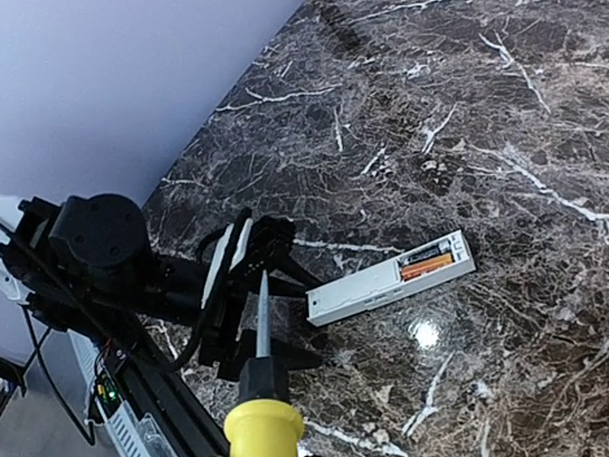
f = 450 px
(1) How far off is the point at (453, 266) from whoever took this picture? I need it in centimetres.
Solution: about 33.5 centimetres
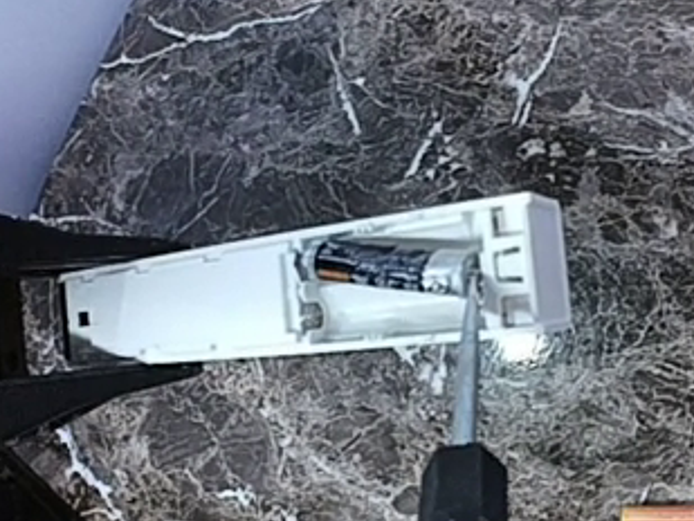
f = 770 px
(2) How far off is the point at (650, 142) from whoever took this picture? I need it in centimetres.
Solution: about 37.0 centimetres
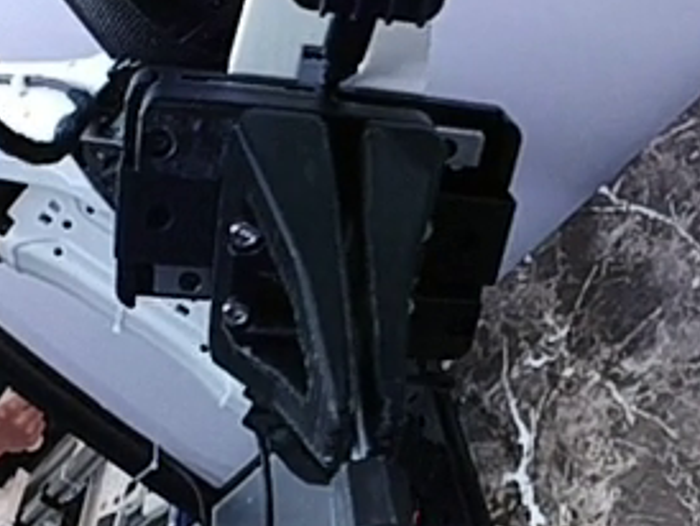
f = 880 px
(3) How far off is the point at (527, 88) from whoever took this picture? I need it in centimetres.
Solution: about 68.6 centimetres
